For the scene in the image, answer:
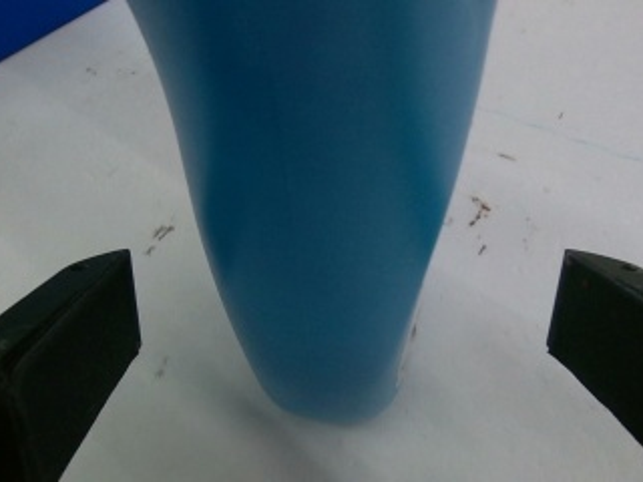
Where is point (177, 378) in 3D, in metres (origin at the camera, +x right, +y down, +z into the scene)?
(-0.049, 0.047, 0.145)

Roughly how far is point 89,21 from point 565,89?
296mm

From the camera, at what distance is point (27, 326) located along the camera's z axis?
0.205 ft

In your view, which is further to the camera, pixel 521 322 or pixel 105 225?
pixel 105 225

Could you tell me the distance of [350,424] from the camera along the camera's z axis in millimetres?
134

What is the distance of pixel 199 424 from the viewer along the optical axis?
13.6 cm

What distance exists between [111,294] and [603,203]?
0.594ft

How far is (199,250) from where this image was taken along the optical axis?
0.175 metres

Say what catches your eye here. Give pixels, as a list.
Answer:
- bottle (320, 201)

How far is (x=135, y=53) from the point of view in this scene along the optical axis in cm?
26.2

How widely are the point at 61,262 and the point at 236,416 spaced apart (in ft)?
0.331

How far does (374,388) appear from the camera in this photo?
11.4 centimetres

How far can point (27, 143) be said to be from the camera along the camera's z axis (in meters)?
0.219

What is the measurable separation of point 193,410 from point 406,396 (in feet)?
0.224

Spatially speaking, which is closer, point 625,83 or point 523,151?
point 523,151

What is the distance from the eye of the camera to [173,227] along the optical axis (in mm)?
182

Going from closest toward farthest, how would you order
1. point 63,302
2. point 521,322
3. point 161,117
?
1. point 63,302
2. point 521,322
3. point 161,117

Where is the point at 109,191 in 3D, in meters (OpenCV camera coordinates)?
(-0.098, -0.023, 0.196)
